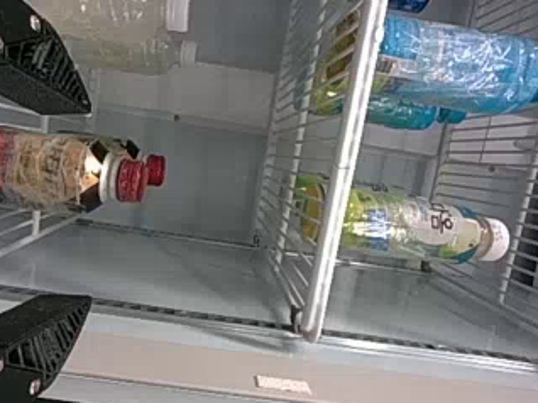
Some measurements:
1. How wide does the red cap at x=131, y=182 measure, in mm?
It's about 24 millimeters across.
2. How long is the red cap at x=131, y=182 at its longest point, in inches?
Probably 1.4 inches.
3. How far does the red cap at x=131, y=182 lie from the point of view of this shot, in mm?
I'd estimate 310 millimeters.
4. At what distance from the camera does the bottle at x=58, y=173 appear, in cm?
It's 29.2 centimeters away.
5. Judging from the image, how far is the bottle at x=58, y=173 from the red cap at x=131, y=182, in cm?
My estimate is 5.7 centimeters.
